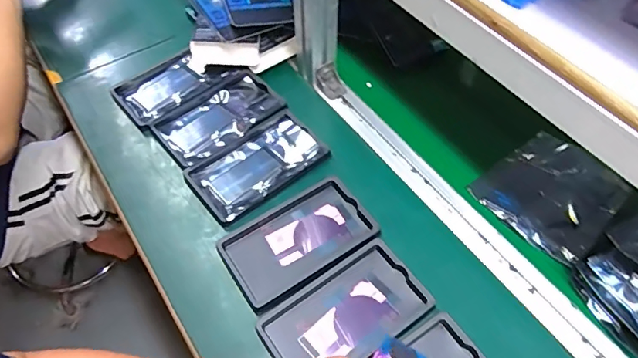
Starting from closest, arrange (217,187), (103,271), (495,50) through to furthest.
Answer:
(495,50) → (217,187) → (103,271)

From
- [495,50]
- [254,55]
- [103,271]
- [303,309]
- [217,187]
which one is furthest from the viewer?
[103,271]

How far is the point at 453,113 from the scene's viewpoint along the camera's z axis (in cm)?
73.5

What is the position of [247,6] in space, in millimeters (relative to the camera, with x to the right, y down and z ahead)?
(-98, -237, 645)

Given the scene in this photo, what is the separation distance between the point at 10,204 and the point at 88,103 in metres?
0.286

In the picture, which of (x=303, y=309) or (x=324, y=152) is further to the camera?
(x=324, y=152)

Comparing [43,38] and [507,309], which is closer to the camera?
[507,309]

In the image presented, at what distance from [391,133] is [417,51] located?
0.475 ft

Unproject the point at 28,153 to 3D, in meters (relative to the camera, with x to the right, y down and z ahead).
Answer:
(-0.513, -0.046, 0.831)

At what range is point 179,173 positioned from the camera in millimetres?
567

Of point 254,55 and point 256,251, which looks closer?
point 256,251

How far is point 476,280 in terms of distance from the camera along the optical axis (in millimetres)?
498

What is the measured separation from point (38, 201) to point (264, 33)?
479 mm

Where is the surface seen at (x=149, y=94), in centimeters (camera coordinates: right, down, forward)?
(-23.3, -11.6, 64.4)

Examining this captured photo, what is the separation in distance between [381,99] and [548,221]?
274 mm

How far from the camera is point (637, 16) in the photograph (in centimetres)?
36.4

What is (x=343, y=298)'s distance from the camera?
48.2cm

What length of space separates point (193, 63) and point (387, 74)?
281 mm

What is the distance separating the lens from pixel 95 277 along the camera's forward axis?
3.759 ft

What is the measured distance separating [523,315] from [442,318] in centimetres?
8.9

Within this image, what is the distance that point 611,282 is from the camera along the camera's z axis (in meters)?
0.447

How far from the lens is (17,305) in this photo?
44.54 inches

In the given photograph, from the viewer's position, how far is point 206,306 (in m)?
0.493
